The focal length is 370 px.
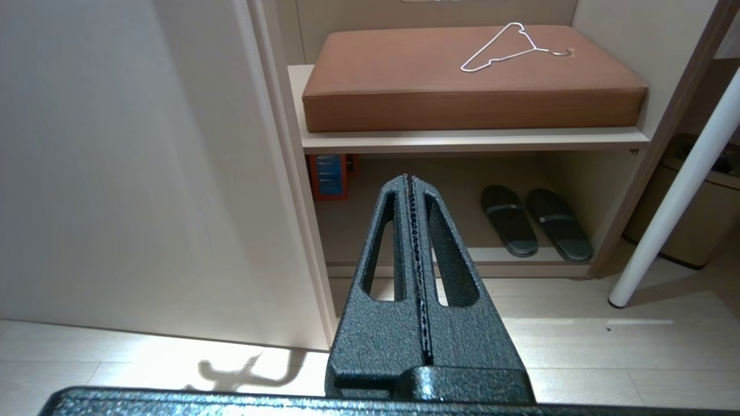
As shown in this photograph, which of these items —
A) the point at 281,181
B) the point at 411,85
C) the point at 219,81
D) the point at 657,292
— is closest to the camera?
the point at 219,81

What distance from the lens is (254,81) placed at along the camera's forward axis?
46.8cm

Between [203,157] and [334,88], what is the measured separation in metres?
0.316

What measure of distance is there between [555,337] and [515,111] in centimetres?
53.5

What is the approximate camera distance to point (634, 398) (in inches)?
29.52

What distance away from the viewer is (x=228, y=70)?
46.2 centimetres

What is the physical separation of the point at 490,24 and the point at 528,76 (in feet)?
1.366

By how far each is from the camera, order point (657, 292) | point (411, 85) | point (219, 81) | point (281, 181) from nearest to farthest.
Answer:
point (219, 81)
point (281, 181)
point (411, 85)
point (657, 292)

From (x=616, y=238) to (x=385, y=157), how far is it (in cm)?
74.4

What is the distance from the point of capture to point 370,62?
84.9 centimetres

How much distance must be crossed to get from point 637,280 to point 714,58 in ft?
1.547

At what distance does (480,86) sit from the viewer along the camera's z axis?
0.732m

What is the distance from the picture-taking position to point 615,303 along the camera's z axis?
0.909m

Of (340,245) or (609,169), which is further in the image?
(340,245)

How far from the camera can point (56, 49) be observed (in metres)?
0.471

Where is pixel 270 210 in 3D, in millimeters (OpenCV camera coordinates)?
(-164, -1, 606)

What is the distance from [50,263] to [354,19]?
0.976 m

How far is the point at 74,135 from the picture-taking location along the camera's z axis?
1.823 ft

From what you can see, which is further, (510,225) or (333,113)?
(510,225)

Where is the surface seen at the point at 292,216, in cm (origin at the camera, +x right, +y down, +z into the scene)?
(-12.9, 1.0, 61.1)

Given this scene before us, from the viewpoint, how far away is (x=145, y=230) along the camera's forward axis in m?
0.674

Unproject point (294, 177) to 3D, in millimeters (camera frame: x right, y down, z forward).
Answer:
(-116, -51, 564)

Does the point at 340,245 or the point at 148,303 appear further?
the point at 340,245
